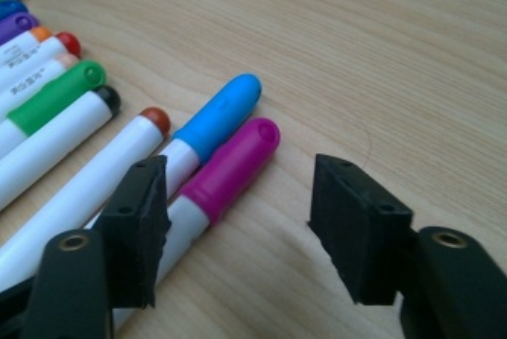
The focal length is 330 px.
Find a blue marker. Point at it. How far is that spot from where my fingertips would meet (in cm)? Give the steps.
Where the fingertips would meet: pixel (238, 176), depth ≈ 11.2 cm
Blue marker: pixel (213, 117), depth ≈ 13.3 cm
Ahead = object depth - fingertip depth = 13.3 - 11.2 = 2.1 cm
Right of the fingertips ≈ -0.8 cm
Down from the fingertips ≈ -2.2 cm
Distance = sqrt(ahead^2 + right^2 + down^2) = sqrt(2.1^2 + (-0.8)^2 + (-2.2)^2) = 3.1 cm
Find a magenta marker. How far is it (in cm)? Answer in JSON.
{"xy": [225, 175], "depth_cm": 11.9}
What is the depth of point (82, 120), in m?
0.142
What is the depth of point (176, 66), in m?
0.174
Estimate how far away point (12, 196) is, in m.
0.129
